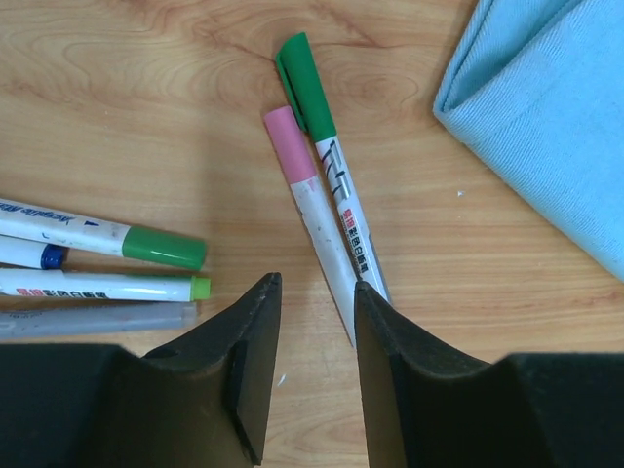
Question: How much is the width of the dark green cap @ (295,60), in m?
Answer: I'd estimate 0.015 m.

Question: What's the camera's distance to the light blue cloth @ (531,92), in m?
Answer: 0.157 m from the camera.

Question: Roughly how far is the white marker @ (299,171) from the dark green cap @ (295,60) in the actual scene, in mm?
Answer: Around 43 mm, point to point.

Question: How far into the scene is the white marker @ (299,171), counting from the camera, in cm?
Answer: 15.9 cm.

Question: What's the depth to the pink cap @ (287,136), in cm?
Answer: 15.6 cm or so.

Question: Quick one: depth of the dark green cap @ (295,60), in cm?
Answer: Somewhere near 14.9 cm.

